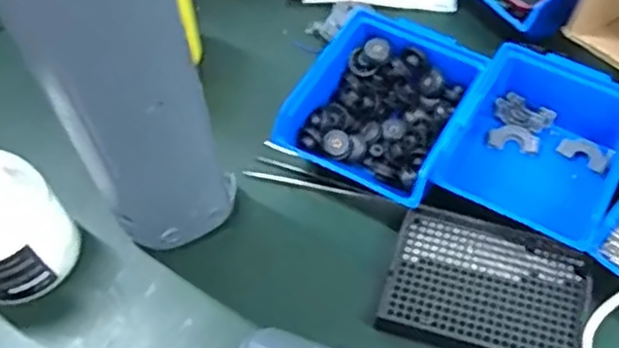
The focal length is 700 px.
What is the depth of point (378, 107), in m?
0.50
